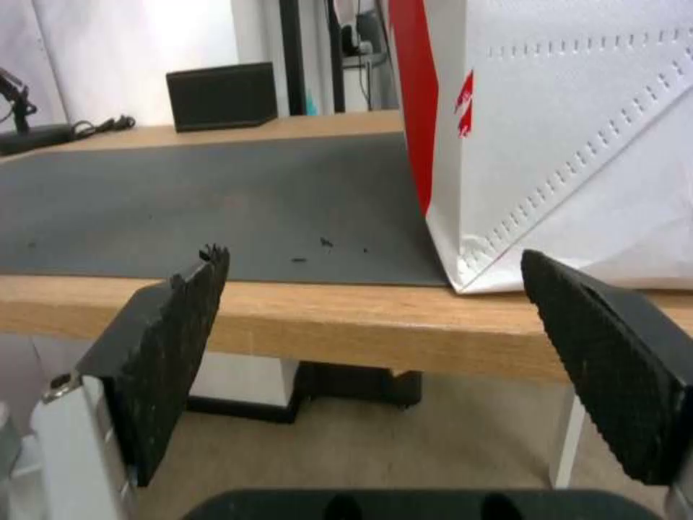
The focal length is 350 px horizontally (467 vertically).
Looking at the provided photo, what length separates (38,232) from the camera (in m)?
0.37

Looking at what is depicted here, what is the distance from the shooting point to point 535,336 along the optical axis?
198 mm

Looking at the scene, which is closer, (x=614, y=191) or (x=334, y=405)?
(x=614, y=191)

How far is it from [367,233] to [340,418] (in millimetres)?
978

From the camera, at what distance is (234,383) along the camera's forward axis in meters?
1.19

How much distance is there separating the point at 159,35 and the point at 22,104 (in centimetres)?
32.3

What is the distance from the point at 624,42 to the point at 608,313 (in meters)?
0.14

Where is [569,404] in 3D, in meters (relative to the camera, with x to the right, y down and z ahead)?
(0.575, 0.282, 0.905)

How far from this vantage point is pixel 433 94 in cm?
20.6

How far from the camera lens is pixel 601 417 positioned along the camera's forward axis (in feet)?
0.29

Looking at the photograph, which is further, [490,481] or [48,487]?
[490,481]

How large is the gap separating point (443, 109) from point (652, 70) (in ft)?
0.32

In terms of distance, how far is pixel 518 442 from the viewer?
106.3 cm

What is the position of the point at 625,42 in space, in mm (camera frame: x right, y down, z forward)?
(134, -79, 169)

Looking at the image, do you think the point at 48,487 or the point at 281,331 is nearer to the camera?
the point at 48,487

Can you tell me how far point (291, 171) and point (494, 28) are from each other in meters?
0.32

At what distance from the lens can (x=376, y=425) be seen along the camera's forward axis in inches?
45.35

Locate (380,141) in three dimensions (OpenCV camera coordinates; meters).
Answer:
(0.051, -0.139, 0.549)

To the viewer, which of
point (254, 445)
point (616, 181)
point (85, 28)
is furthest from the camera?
point (254, 445)

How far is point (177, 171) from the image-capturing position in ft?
1.66

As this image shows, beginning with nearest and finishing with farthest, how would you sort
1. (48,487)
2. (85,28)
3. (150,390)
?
(48,487) → (150,390) → (85,28)

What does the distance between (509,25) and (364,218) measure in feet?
0.57

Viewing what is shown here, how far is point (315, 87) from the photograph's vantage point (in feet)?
4.51
